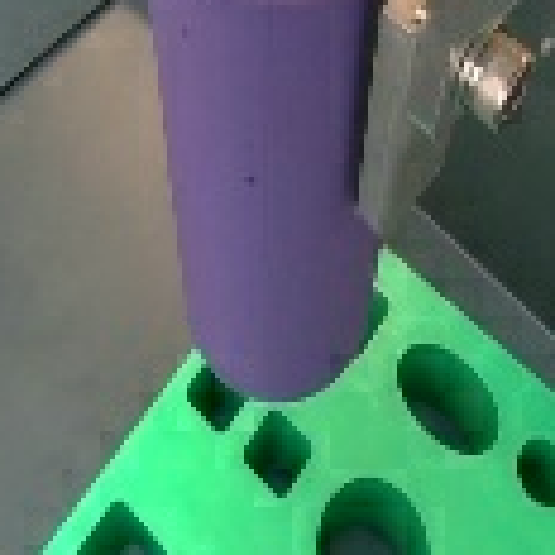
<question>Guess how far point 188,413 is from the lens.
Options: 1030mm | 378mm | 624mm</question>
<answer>378mm</answer>
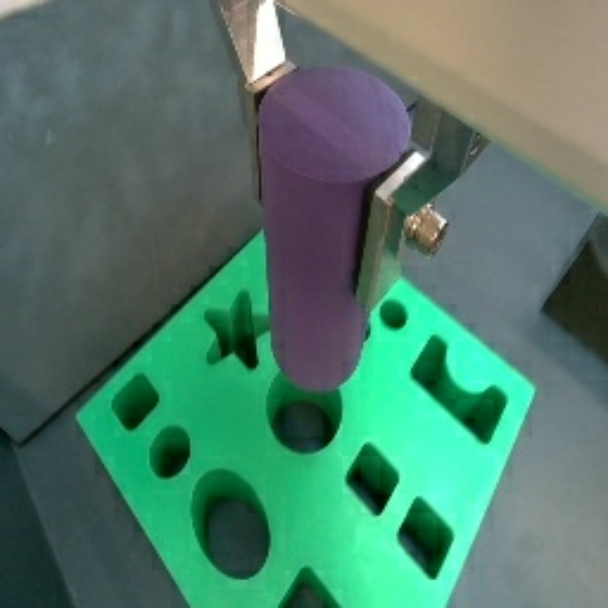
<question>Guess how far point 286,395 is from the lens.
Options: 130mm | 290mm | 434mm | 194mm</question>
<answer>290mm</answer>
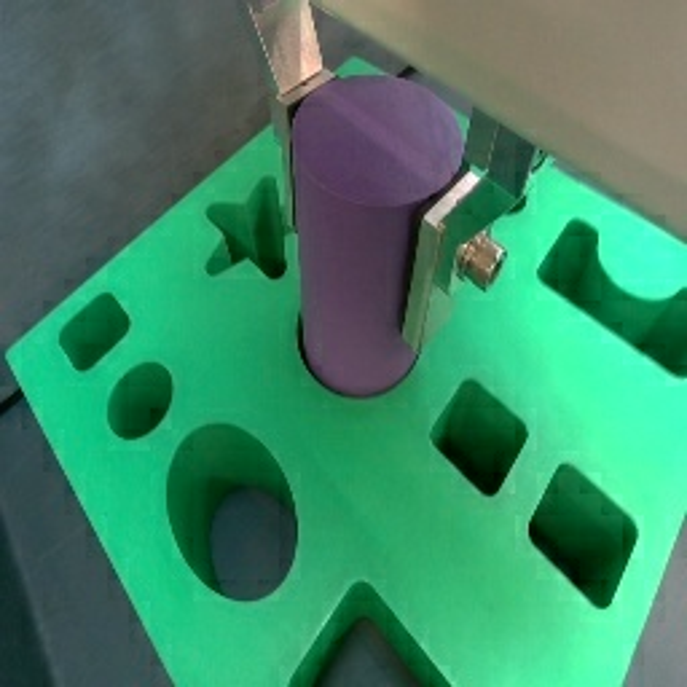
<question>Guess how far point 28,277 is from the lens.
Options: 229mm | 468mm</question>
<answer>229mm</answer>
